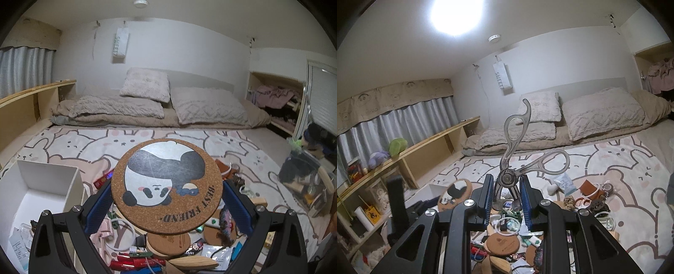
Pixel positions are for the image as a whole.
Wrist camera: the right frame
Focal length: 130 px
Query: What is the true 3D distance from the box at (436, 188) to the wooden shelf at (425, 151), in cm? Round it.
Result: 68 centimetres
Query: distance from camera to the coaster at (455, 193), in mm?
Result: 235 millimetres
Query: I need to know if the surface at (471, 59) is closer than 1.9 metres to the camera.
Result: yes
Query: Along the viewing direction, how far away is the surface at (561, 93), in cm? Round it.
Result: 109 centimetres
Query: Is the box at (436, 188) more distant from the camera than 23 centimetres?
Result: yes
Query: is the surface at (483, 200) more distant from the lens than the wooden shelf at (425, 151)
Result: no
